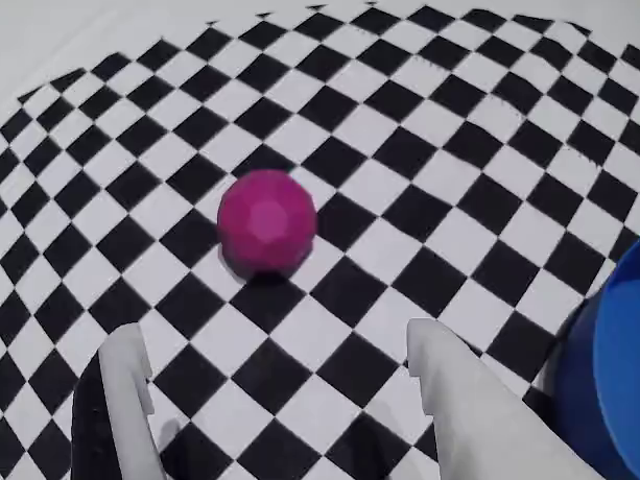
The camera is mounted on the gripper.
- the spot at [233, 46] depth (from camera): 27.1 cm
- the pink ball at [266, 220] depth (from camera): 18.0 cm
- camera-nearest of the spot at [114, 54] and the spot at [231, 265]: the spot at [231, 265]
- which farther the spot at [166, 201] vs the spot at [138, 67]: the spot at [138, 67]
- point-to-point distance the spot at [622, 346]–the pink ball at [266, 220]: 13.2 cm
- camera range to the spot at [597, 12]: 27.3 cm
